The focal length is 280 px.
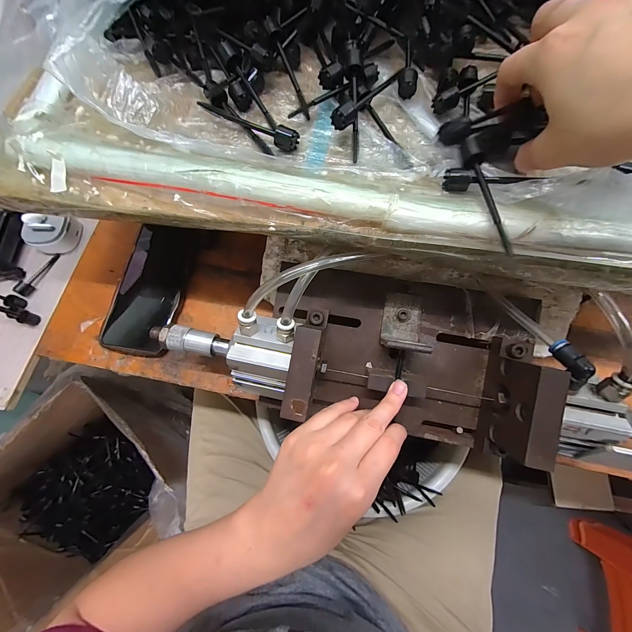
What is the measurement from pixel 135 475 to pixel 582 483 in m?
1.191

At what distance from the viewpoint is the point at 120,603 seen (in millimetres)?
222

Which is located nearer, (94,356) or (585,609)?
(94,356)

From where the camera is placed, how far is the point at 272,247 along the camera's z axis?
0.299 meters

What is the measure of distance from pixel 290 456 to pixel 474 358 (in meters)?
0.190

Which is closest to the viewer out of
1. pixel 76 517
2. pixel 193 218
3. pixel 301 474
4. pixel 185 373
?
pixel 301 474

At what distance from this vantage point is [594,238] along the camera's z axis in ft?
0.581

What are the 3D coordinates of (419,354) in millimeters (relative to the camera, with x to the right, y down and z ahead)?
(99, 37, 270)

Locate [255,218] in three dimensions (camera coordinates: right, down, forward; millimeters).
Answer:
(-44, -70, 204)

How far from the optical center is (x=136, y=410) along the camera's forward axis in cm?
62.6

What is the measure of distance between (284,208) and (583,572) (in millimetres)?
1320

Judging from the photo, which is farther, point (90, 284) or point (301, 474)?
point (90, 284)

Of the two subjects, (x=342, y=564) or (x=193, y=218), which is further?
(x=342, y=564)

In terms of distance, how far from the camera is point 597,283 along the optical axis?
0.192m

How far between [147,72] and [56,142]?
103mm

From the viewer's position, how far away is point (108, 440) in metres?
0.758

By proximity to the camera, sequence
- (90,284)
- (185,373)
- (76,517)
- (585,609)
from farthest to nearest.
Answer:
(585,609)
(76,517)
(90,284)
(185,373)

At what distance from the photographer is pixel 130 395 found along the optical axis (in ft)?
2.086

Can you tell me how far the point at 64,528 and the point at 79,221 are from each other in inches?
33.69

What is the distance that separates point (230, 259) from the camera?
0.354 m

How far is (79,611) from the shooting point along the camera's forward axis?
22.5cm

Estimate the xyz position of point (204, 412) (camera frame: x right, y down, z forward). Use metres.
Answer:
(-0.183, 0.160, 0.465)

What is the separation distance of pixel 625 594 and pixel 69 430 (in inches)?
57.55
